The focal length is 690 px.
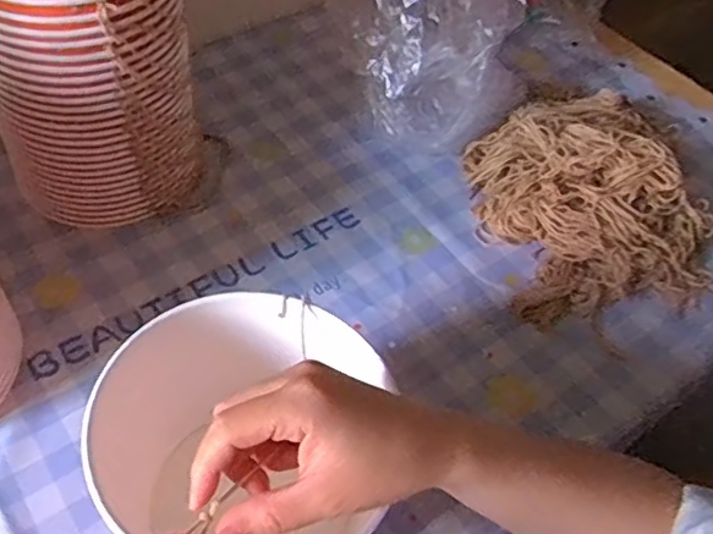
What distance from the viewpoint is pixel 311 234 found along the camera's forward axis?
24.38 inches

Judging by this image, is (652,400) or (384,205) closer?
(652,400)

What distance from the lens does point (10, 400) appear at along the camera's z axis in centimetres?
48.6

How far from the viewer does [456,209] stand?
65.9 cm

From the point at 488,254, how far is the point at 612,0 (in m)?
0.493

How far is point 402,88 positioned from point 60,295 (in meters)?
0.340

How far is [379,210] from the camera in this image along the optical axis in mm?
647

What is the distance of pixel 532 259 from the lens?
625 mm

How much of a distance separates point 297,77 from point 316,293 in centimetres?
29.3

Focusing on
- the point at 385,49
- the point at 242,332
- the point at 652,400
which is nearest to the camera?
the point at 242,332

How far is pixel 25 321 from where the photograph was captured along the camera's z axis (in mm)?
527

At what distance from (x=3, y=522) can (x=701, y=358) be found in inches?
21.73

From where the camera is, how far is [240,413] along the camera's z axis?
0.285 meters

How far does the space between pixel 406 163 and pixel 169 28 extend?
273mm

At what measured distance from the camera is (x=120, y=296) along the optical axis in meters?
0.556

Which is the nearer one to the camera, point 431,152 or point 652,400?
point 652,400

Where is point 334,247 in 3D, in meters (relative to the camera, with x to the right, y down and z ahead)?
(-0.020, -0.017, 0.614)

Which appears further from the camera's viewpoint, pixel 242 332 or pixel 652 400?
pixel 652 400

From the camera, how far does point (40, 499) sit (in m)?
0.448

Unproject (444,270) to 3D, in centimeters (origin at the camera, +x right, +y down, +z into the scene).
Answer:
(7.6, 0.3, 61.1)

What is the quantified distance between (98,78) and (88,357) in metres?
0.210

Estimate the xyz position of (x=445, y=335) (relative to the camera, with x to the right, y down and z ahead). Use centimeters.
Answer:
(7.2, 5.6, 56.8)

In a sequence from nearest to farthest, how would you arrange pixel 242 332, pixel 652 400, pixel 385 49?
pixel 242 332 → pixel 652 400 → pixel 385 49
